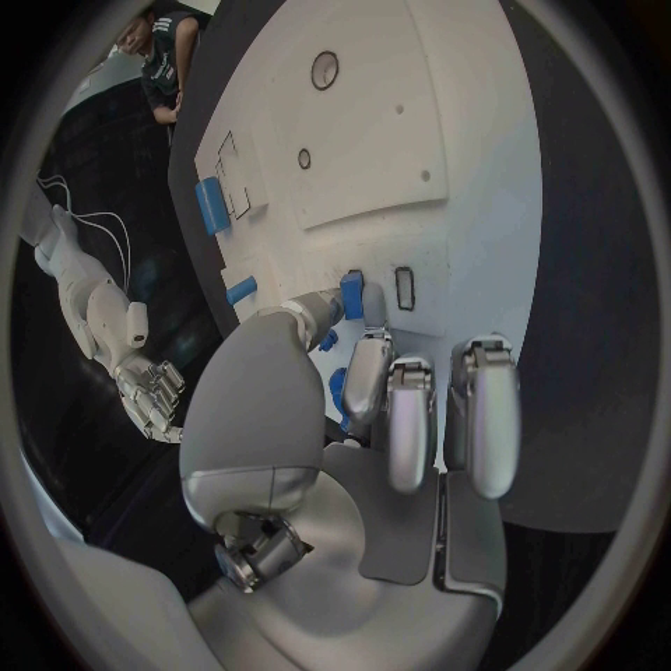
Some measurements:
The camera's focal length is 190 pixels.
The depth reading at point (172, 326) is 76.9 cm.
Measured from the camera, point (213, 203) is 17.7 cm away.
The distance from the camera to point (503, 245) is 7.5 cm.
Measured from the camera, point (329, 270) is 15.0 cm away.
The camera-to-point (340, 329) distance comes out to 18.7 cm.
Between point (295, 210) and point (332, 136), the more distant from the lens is point (295, 210).
